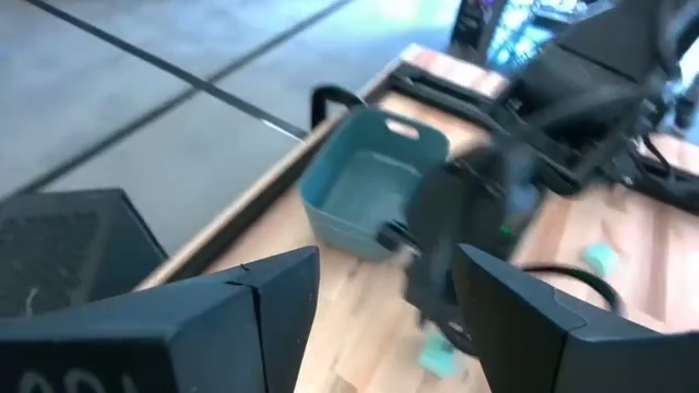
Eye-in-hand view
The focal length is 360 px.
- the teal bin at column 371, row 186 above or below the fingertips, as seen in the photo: above
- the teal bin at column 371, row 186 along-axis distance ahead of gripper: 40 centimetres
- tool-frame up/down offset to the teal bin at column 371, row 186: 10 centimetres down
